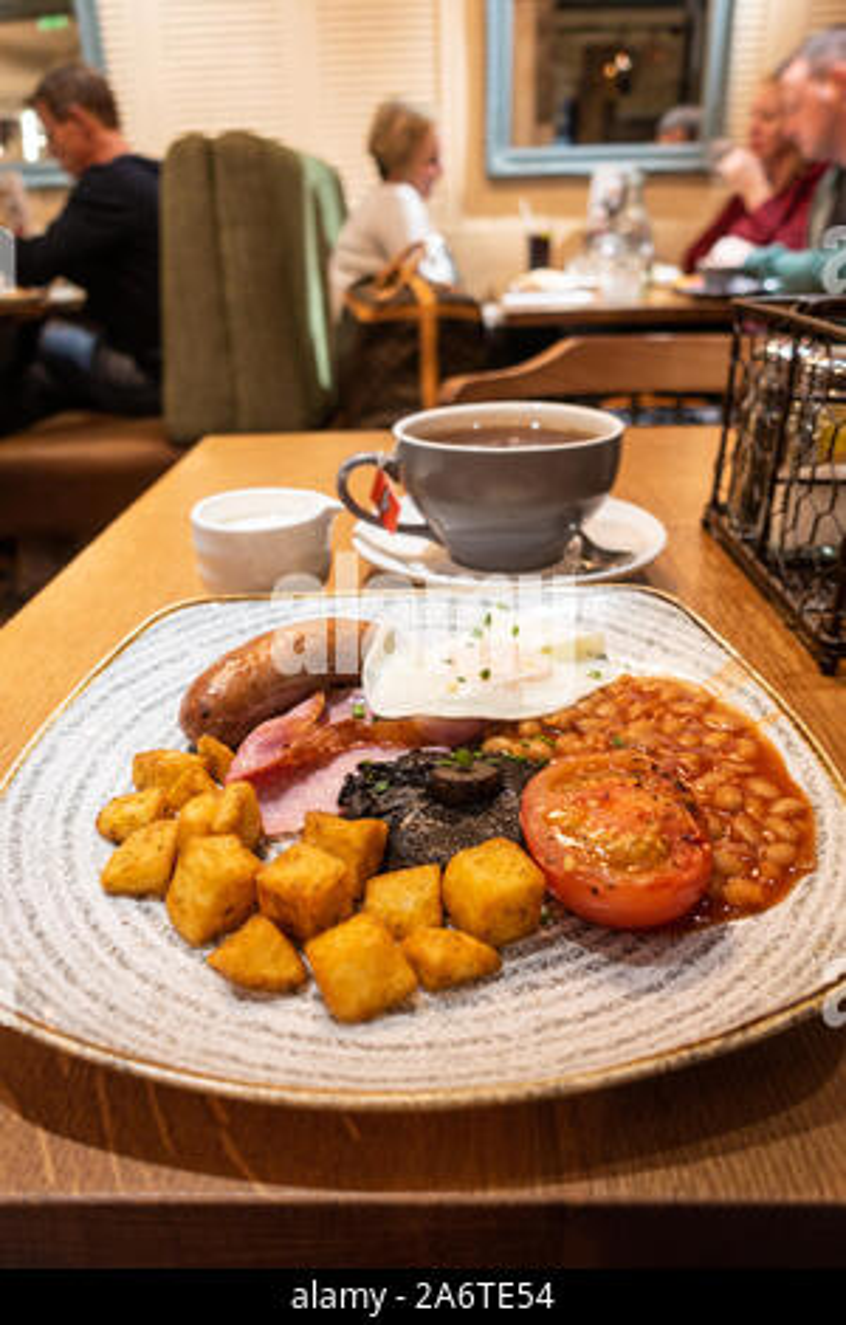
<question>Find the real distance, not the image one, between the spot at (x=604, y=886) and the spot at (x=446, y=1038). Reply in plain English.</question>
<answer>The spot at (x=604, y=886) and the spot at (x=446, y=1038) sit about 6.6 cm from each other.</answer>
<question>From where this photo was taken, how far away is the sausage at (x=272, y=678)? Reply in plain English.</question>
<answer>Along the camera's viewing axis, the sausage at (x=272, y=678) is 45.0 cm out.</answer>
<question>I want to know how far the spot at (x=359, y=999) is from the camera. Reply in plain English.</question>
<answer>The image puts the spot at (x=359, y=999) at a depth of 31.4 cm.</answer>
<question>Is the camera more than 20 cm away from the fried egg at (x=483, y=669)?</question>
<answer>Yes.</answer>
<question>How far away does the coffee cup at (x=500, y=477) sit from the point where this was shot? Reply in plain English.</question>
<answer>The coffee cup at (x=500, y=477) has a depth from the camera of 53.6 cm.</answer>
